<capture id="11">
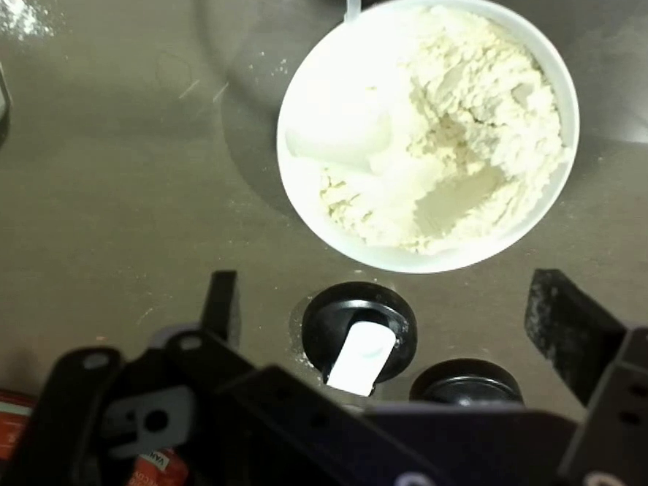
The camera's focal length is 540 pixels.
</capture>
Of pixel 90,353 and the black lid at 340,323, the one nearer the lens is pixel 90,353.
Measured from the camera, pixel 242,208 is 41 cm away.
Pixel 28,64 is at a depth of 36 cm.
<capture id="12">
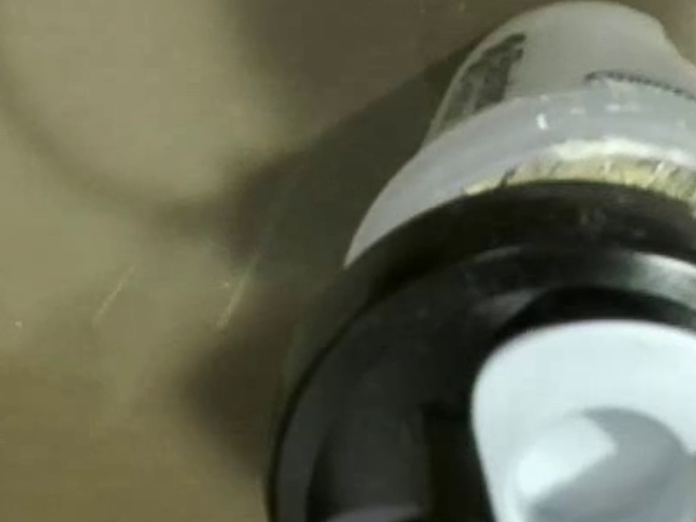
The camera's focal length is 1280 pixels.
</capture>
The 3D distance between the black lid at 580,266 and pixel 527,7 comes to 17 cm.
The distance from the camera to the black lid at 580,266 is 17 cm.
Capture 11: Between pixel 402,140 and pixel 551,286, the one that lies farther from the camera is pixel 402,140.
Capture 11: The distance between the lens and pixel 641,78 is 34 cm.
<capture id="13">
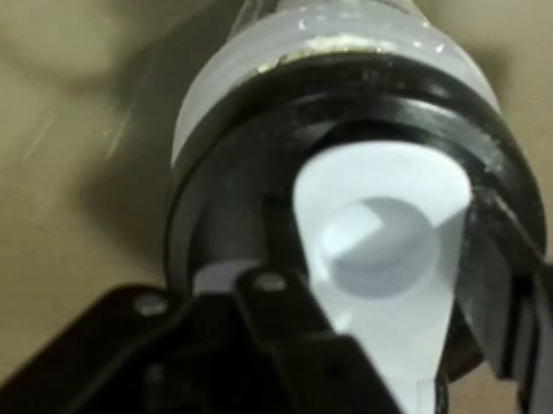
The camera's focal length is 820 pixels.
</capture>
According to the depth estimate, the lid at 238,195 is 18 cm from the camera.
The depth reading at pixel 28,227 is 39 cm.
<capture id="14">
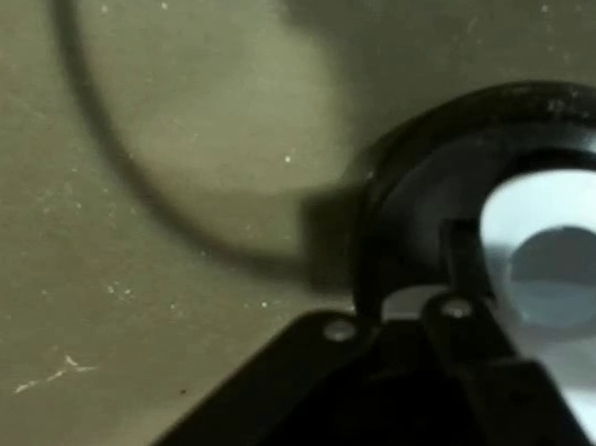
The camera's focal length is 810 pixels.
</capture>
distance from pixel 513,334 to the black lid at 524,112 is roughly 5 cm
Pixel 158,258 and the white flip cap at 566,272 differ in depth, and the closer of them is the white flip cap at 566,272.
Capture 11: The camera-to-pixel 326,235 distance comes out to 34 cm.
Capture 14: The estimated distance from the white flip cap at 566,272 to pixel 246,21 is 10 cm.
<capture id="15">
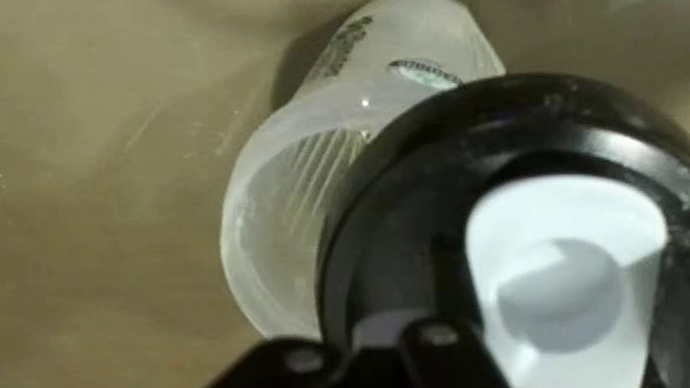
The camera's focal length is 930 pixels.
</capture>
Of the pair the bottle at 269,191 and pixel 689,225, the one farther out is the bottle at 269,191.
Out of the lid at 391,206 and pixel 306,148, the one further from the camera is pixel 306,148.
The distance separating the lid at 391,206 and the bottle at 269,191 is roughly 8 cm.
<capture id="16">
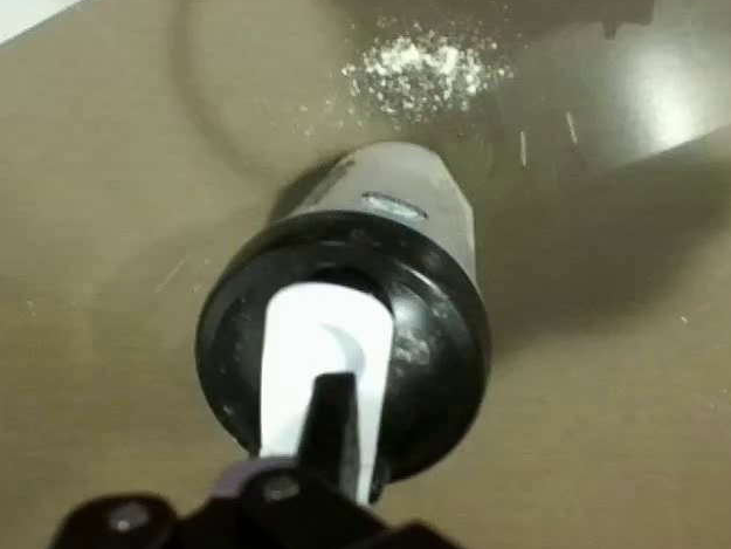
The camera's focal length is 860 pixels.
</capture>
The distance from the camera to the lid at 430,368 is 24 cm.
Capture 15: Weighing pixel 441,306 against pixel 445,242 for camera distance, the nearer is pixel 441,306.
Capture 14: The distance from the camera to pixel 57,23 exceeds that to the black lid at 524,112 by 3 cm.
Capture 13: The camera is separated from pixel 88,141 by 36 cm.
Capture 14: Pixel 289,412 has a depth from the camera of 10 cm.
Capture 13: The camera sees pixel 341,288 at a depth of 17 cm.
